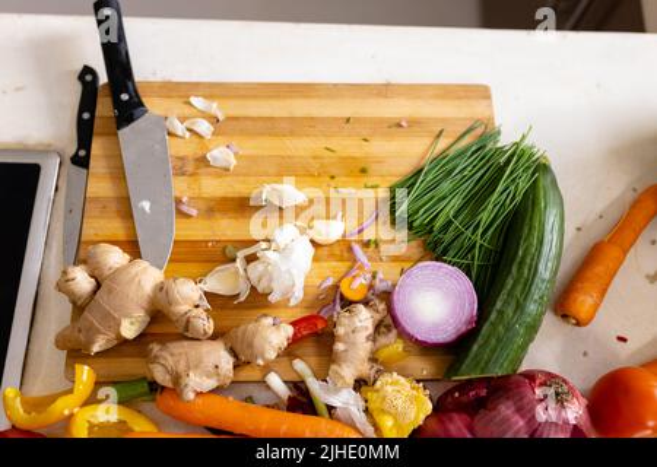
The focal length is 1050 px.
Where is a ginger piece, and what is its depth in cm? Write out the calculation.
Position in the image: (126, 301)
Opposite edges: (57, 288), (203, 302)
Apparent size = sqrt((203 - 57)**2 + (302 - 288)**2) = 147 px
Actual size ~ 12.6 cm
Depth = focal length * actual size / apparent size = 1050 * 12.6 / 147 = 90.0 cm
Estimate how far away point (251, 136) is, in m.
1.011
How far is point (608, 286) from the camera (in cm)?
98.2
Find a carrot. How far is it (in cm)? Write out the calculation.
Position in the image: (248, 418)
Opposite edges: (155, 402), (359, 435)
Apparent size = sqrt((359 - 155)**2 + (435 - 402)**2) = 207 px
Actual size ~ 17.8 cm
Depth = focal length * actual size / apparent size = 1050 * 17.8 / 207 = 90.3 cm
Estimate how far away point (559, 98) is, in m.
1.077
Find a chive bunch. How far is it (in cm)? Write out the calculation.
Position in the image: (467, 199)
Opposite edges: (437, 257), (500, 132)
Apparent size = sqrt((500 - 437)**2 + (257 - 132)**2) = 140 px
Actual size ~ 13.1 cm
Depth = focal length * actual size / apparent size = 1050 * 13.1 / 140 = 98.2 cm
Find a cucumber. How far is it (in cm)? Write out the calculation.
Position in the image: (519, 283)
Opposite edges: (483, 374), (554, 175)
Apparent size = sqrt((554 - 483)**2 + (374 - 175)**2) = 211 px
Actual size ~ 18.6 cm
Depth = focal length * actual size / apparent size = 1050 * 18.6 / 211 = 92.6 cm
